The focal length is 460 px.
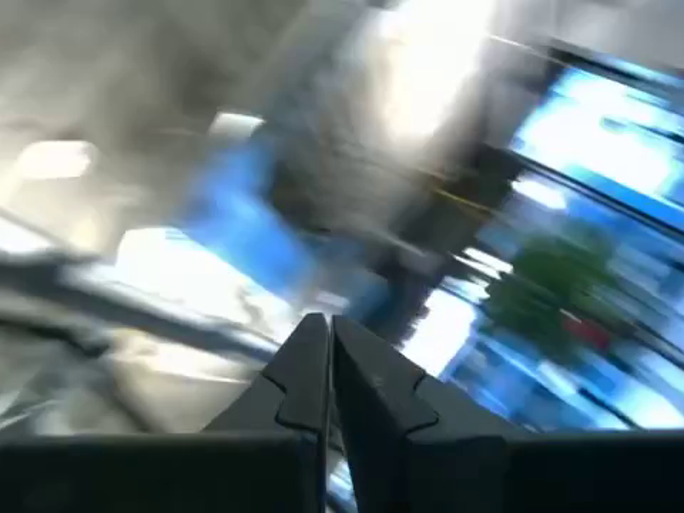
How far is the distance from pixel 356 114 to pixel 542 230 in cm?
149.4

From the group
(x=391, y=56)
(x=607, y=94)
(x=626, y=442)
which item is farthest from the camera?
(x=607, y=94)

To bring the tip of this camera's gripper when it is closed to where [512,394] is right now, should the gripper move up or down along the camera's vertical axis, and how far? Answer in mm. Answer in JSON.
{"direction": "down", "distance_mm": 911}

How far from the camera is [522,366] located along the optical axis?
10.673 feet

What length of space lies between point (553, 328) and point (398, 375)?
11.423 feet

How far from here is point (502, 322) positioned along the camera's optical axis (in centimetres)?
329.1

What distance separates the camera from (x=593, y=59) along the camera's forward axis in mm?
3225

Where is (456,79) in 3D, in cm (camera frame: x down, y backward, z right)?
(-112.2, -301.1, 71.7)

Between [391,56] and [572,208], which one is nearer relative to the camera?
[391,56]

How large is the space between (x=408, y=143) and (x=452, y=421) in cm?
311.5

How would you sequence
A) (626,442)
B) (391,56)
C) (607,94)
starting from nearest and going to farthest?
1. (626,442)
2. (391,56)
3. (607,94)

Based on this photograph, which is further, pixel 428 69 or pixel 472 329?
pixel 472 329

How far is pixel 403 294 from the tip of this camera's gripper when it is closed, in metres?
3.376

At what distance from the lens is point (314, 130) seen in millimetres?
2713

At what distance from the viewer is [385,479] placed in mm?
71

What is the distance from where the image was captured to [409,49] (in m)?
2.801

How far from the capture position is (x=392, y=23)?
268.1cm

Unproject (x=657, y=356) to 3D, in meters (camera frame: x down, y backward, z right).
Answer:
(0.631, -3.107, 1.971)

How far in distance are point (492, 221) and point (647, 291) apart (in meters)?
1.031

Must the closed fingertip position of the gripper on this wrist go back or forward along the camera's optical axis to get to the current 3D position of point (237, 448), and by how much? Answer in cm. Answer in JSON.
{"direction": "back", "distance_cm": 7.6}

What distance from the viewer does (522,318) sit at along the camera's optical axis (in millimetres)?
3270

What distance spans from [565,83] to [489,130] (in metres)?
0.561

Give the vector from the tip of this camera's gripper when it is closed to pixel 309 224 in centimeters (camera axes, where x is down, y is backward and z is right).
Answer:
(-22.3, -284.5, -20.9)

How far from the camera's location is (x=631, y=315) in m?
3.149

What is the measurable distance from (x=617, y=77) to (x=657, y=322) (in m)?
1.601

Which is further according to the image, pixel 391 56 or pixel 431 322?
pixel 431 322

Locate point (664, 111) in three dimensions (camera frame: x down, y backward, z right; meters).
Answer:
(-0.917, -3.135, 2.032)
